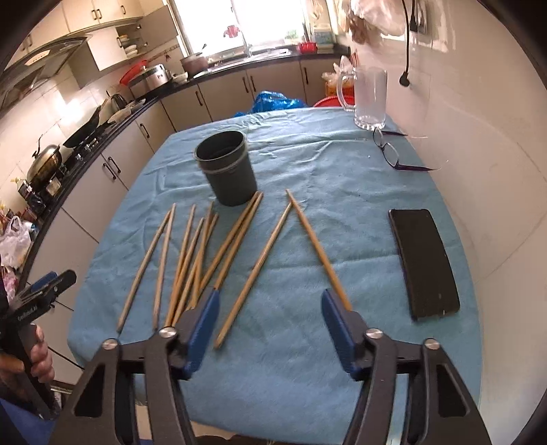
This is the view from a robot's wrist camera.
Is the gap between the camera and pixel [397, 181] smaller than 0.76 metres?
yes
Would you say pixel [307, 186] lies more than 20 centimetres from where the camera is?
yes
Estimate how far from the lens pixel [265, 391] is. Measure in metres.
0.178 metres from the camera.
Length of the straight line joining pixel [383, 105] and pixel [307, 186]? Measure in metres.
I get 0.296 metres.
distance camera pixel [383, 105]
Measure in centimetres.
Around 36.0 centimetres.
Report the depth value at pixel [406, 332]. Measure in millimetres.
Estimated at 181 millimetres.
